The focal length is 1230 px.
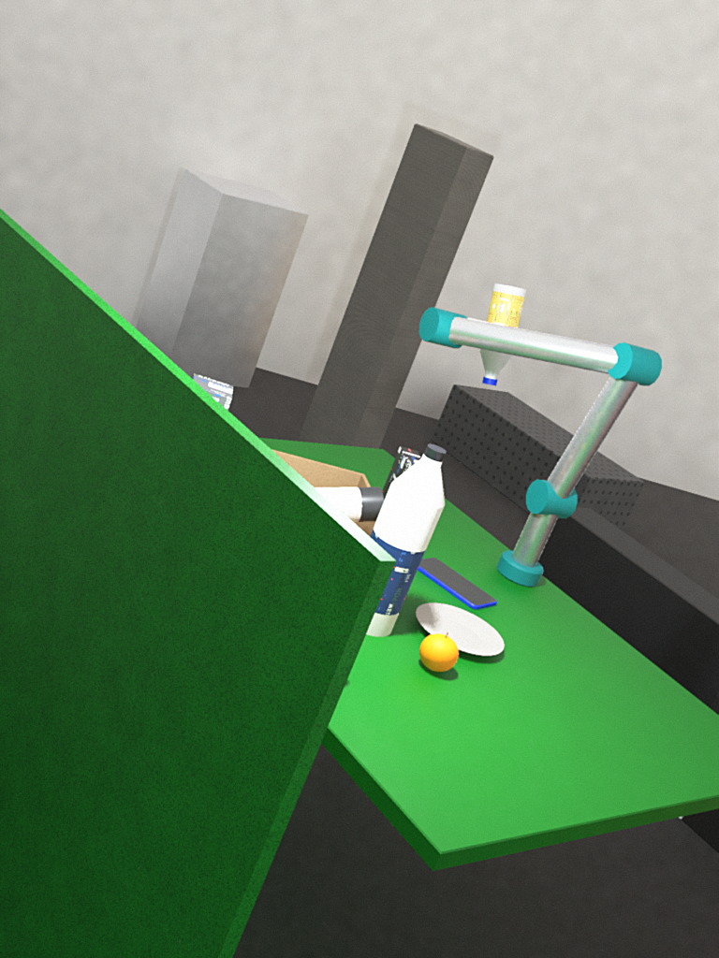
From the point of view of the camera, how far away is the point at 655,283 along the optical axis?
18.493 ft

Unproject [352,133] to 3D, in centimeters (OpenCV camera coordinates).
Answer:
(-2.9, -142.9, 508.9)

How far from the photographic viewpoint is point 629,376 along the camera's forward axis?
7.089 feet

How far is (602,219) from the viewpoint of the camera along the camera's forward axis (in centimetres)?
545.9

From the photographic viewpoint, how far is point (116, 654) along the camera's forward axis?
148.0 cm

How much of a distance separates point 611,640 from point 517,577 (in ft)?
0.69

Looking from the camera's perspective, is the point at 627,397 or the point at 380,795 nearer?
the point at 380,795

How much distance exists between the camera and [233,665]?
129.8 centimetres

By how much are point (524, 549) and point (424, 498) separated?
1.790ft

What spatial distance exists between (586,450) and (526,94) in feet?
10.89

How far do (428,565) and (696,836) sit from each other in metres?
1.30

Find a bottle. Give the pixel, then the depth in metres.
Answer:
(407, 531), 1.866 metres

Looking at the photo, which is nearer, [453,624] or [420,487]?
[420,487]

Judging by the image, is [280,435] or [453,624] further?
[280,435]

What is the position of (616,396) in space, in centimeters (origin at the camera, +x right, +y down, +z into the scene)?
(45.8, -14.8, 219.4)

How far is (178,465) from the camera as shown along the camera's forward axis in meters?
1.40

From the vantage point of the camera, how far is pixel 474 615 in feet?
6.90

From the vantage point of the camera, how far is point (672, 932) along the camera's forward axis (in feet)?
8.70
